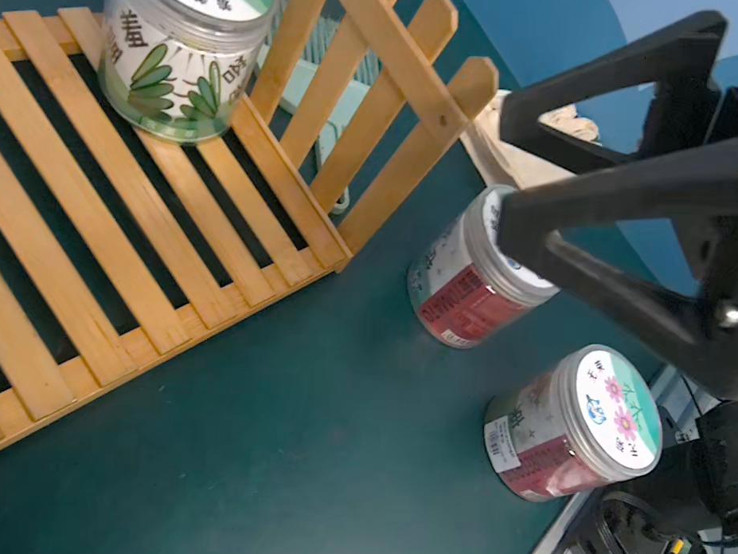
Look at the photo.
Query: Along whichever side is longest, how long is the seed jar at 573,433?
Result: 11.4 cm
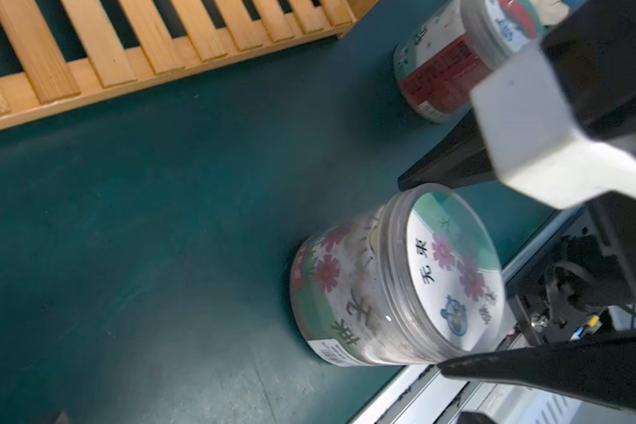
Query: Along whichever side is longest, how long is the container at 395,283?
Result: 11.1 cm
